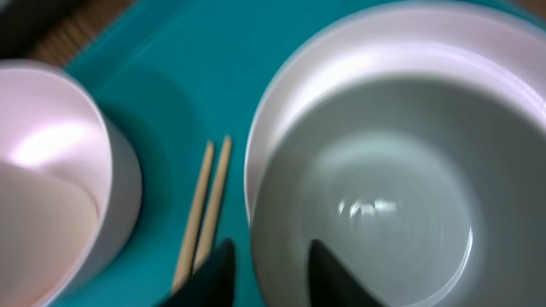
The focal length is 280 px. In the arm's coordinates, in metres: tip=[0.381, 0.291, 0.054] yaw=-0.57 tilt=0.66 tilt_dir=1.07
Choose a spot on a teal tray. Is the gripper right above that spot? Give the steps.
Teal tray: at (175, 71)
Where the gripper would land: (275, 241)
Offset right in the image ≈ -0.067 m
Offset up in the image ≈ 0.106 m
Image right, in the arm's axes = (cos(yaw), sin(yaw)) = (cos(-0.57), sin(-0.57)) = (0.842, -0.540)
Image up, in the arm's axes = (-sin(yaw), cos(yaw)) = (0.540, 0.842)
Move = offset right × image right + offset up × image up = -0.067 × (0.842, -0.540) + 0.106 × (0.540, 0.842) = (0.001, 0.125) m
New position = tip + move = (0.381, 0.291) + (0.001, 0.125) = (0.382, 0.416) m
Distance to move = √(0.001² + 0.125²) = 0.125 m
Lined up (within 0.02 m)? 0.125 ≥ 0.02, so no
